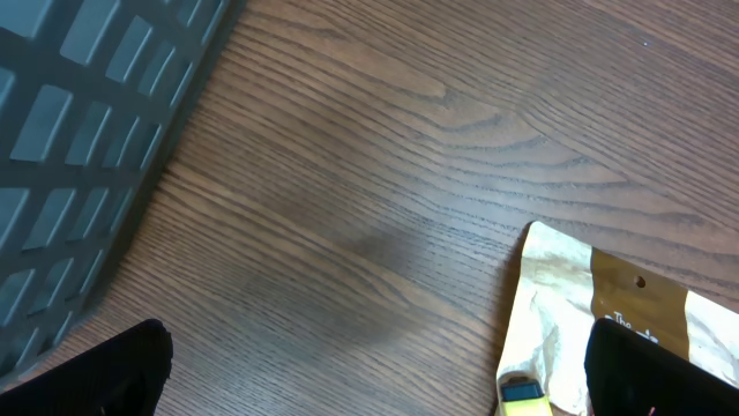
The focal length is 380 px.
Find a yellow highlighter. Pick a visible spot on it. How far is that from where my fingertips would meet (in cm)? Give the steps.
Where the fingertips would meet: pixel (367, 341), depth ≈ 9.5 cm
Yellow highlighter: pixel (532, 399), depth ≈ 20.8 cm
Ahead = object depth - fingertip depth = 20.8 - 9.5 = 11.3 cm
Right of the fingertips ≈ 9.1 cm
Down from the fingertips ≈ 7.3 cm
Distance = √(ahead² + right² + down²) = √(11.3² + 9.1² + 7.3²) = 16.2 cm
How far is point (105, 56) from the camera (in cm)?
13.5
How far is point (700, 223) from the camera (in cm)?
24.1
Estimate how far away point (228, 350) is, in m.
0.240
